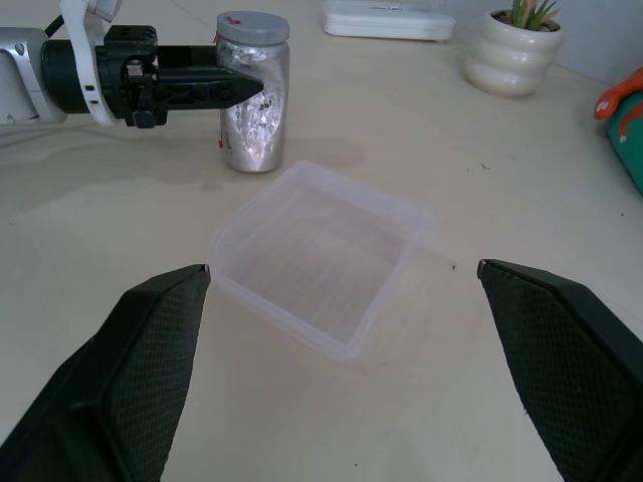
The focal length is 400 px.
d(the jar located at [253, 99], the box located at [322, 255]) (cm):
11.9
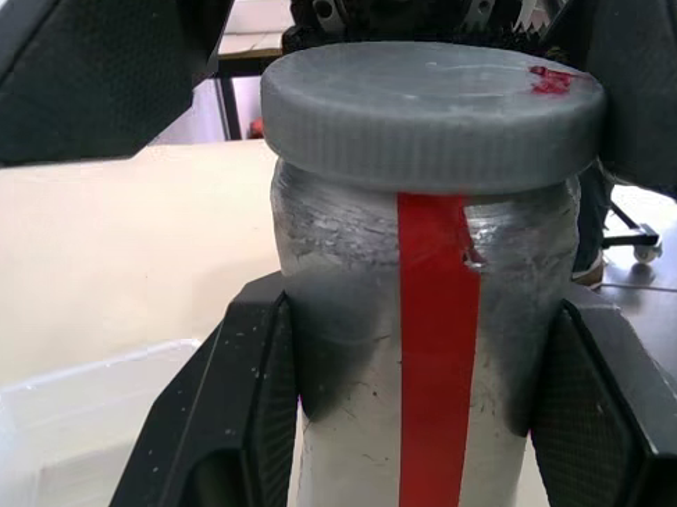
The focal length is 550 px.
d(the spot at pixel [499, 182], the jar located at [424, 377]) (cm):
2.8
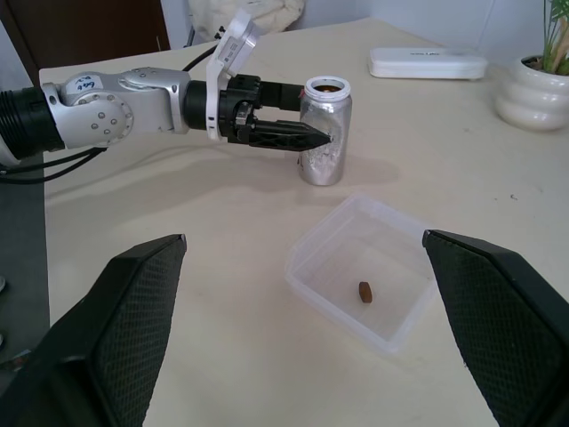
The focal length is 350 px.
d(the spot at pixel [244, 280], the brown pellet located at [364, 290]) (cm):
9.8
